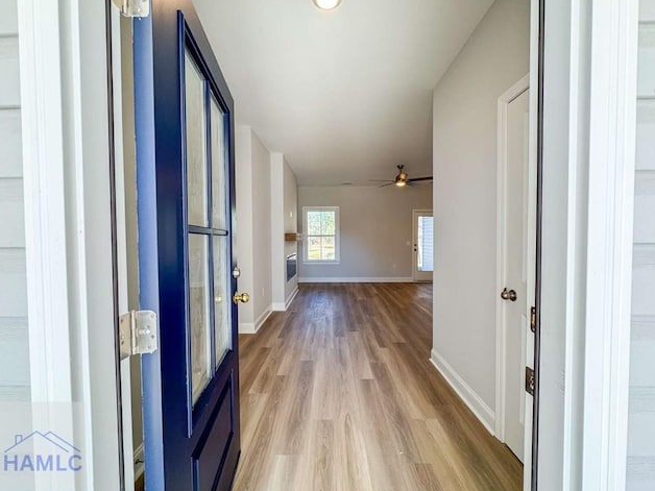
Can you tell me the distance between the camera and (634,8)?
0.56m

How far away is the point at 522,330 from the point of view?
1.50 m

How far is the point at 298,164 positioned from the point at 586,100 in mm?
5346

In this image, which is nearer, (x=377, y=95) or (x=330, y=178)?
(x=377, y=95)

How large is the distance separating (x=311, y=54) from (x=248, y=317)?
9.86ft

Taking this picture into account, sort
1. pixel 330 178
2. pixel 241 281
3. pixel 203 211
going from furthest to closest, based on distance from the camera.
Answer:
pixel 330 178, pixel 241 281, pixel 203 211

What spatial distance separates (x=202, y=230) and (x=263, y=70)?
197cm

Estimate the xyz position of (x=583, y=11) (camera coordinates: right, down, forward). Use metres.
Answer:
(0.52, -0.47, 0.58)

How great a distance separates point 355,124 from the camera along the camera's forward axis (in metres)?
3.66

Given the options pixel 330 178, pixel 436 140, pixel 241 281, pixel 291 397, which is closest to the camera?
pixel 291 397

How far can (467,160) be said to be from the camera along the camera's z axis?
2077 mm

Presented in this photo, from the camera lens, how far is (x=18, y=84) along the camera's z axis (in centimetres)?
55

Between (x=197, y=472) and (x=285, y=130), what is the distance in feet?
12.3

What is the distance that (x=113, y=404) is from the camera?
61 cm

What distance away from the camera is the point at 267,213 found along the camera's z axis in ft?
15.5

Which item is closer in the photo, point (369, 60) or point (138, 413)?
point (138, 413)

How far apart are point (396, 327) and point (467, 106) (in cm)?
286

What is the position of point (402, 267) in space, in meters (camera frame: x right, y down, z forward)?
(2.10, 0.61, 7.98)

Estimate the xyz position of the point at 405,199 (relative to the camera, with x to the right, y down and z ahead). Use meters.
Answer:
(2.16, -1.29, 7.89)

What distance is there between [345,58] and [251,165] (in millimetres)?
1961

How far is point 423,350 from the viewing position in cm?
309

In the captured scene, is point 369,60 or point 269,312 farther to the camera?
point 269,312

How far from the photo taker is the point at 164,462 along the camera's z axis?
2.33 ft
